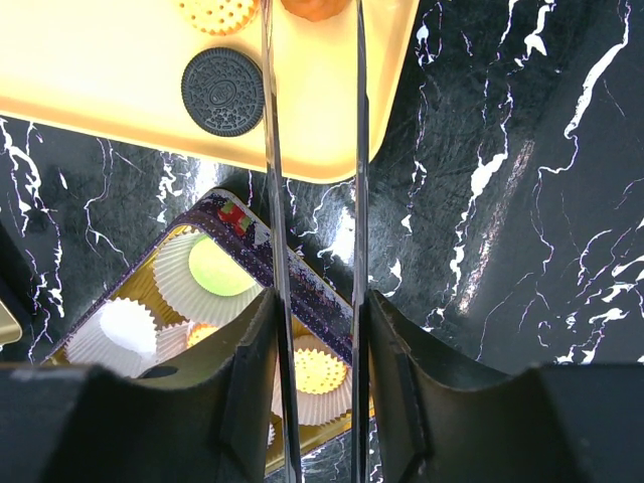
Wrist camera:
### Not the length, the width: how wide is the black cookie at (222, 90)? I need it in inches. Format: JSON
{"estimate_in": 1.8}

